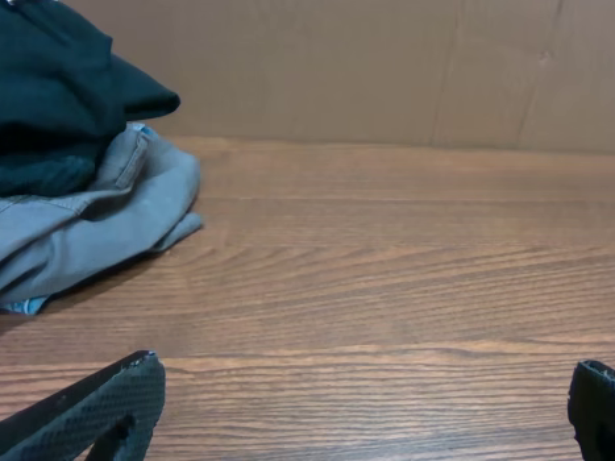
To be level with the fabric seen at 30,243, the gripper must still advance 17.0 centimetres.
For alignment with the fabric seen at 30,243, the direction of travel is left.
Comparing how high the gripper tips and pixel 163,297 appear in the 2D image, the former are lower.
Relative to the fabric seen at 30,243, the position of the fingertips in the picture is lower.
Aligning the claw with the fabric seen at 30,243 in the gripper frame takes 22.0 centimetres left and 5.9 centimetres down.
